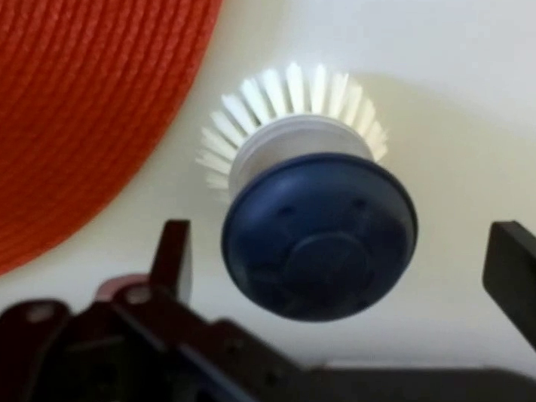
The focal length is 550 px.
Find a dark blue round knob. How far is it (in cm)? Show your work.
Pixel: (318, 239)
Edge pixels: (222, 237), (416, 237)
Size in the image = 416 − 222 = 194 px
Physical size ≈ 5.5 cm
Depth = focal length × physical size / size in the image = 550 × 5.5 / 194 = 15.6 cm
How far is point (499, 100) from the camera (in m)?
0.22
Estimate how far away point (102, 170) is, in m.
0.22
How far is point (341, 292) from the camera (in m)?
0.16
